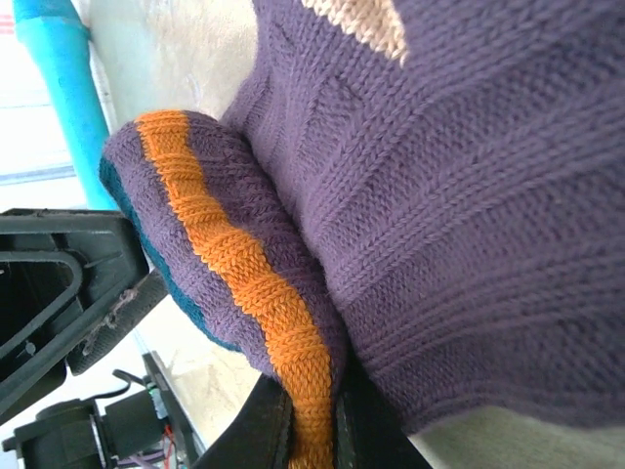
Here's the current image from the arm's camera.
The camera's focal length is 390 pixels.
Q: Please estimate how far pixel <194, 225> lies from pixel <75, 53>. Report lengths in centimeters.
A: That's roughly 29.2 centimeters.
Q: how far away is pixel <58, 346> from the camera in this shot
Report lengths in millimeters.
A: The depth is 105 millimeters.
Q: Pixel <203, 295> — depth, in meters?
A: Approximately 0.084 meters.
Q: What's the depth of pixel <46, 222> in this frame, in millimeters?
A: 100 millimeters or so.
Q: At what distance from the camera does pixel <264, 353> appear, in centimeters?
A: Looks like 7.9 centimeters.
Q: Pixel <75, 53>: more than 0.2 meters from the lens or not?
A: Yep
